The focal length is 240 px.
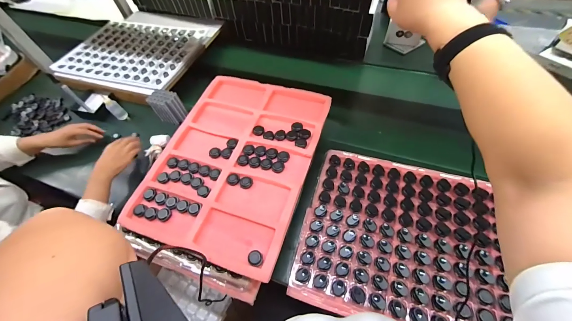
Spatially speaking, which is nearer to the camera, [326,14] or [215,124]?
[215,124]

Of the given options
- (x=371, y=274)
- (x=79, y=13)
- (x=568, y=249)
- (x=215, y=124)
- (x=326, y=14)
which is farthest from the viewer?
(x=79, y=13)

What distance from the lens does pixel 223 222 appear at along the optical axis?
0.533 metres

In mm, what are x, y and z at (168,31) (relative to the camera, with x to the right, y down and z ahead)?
(-485, -534, 1006)

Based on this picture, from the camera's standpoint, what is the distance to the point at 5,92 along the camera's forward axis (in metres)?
0.946

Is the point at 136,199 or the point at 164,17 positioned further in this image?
the point at 164,17

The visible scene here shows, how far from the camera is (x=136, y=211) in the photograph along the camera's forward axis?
55.8 centimetres

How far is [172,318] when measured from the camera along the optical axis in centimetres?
13.4

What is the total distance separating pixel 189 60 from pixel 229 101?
318mm

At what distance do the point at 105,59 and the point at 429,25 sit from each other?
1.088 m

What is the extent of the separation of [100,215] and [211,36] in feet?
2.507

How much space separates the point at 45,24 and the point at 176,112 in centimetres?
108.2

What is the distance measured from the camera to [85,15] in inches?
55.64

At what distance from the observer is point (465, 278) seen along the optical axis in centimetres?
47.5

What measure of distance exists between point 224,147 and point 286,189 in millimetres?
206

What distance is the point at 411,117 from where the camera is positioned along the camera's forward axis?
86.0cm

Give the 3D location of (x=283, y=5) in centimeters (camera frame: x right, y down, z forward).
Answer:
(-0.9, -57.3, 90.1)

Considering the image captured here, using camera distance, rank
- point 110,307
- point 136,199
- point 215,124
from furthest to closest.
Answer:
point 215,124 → point 136,199 → point 110,307

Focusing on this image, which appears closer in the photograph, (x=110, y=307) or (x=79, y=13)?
(x=110, y=307)

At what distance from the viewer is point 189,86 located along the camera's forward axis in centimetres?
101.5

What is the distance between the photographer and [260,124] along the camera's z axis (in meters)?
0.667

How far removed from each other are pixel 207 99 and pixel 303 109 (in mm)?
289

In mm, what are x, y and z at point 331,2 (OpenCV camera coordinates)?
(154, -539, 831)
